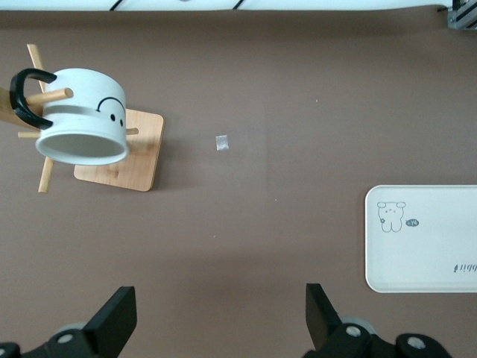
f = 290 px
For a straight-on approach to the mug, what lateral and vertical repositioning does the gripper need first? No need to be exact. left 154 millimeters, up 108 millimeters
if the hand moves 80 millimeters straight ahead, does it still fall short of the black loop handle yep
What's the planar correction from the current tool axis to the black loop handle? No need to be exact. left 199 millimeters, up 120 millimeters
